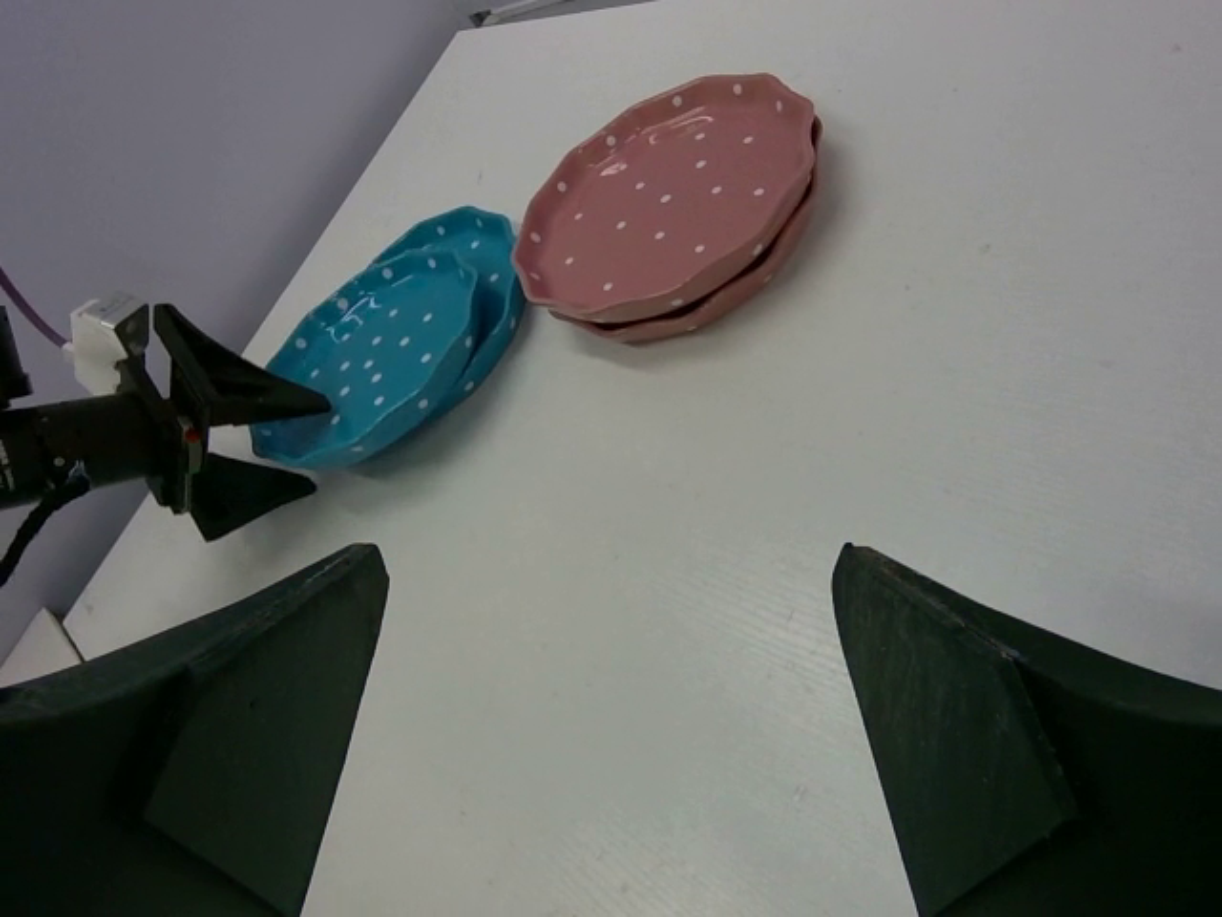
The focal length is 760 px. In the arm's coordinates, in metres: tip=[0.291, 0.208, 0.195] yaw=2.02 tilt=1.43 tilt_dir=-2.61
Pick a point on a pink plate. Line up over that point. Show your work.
Pink plate: at (673, 199)
Where the gripper would land: (857, 736)
Error right in the picture ≈ -0.051 m
Error up in the picture ≈ 0.307 m
Picture right, in the arm's axes = (cos(yaw), sin(yaw)) = (cos(2.02), sin(2.02)) = (-0.434, 0.901)
Picture up, in the arm's axes = (-sin(yaw), cos(yaw)) = (-0.901, -0.434)
Move = error right * picture right + error up * picture up = -0.051 * (-0.434, 0.901) + 0.307 * (-0.901, -0.434) = (-0.254, -0.179) m
Target = tip + move = (0.291, 0.208) + (-0.254, -0.179) = (0.037, 0.029) m
Length of the move = sqrt((-0.254)^2 + (-0.179)^2) = 0.311 m
Lined up before the move (within 0.02 m)? 0.311 >= 0.02, so no
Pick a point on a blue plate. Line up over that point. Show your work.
Blue plate: at (384, 348)
Where the gripper would land: (857, 736)
Error right in the picture ≈ -0.274 m
Error up in the picture ≈ 0.280 m
Picture right, in the arm's axes = (cos(yaw), sin(yaw)) = (cos(2.02), sin(2.02)) = (-0.434, 0.901)
Picture up, in the arm's axes = (-sin(yaw), cos(yaw)) = (-0.901, -0.434)
Move = error right * picture right + error up * picture up = -0.274 * (-0.434, 0.901) + 0.280 * (-0.901, -0.434) = (-0.133, -0.368) m
Target = tip + move = (0.291, 0.208) + (-0.133, -0.368) = (0.158, -0.160) m
Length of the move = sqrt((-0.133)^2 + (-0.368)^2) = 0.391 m
Lined up before the move (within 0.02 m)? 0.391 >= 0.02, so no
